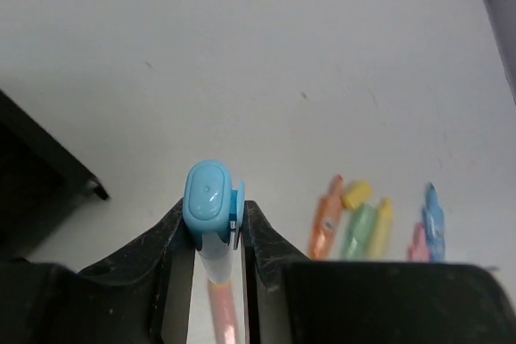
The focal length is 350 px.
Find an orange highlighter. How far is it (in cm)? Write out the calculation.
Location: (329, 213)
Opposite edges: (316, 215), (339, 221)
Size in the image = √((339 - 316)² + (221 - 215)²) = 24 px
Physical size ≈ 3.1 cm
Distance from the camera = focal length · physical size / size in the image = 350 · 3.1 / 24 = 45.2 cm
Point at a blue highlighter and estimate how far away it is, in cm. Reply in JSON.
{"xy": [214, 207], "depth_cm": 11.4}
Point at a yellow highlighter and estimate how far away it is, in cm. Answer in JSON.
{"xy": [358, 193], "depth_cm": 46.1}
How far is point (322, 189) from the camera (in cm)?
45.7
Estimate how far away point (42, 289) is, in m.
0.039
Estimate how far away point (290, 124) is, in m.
0.467
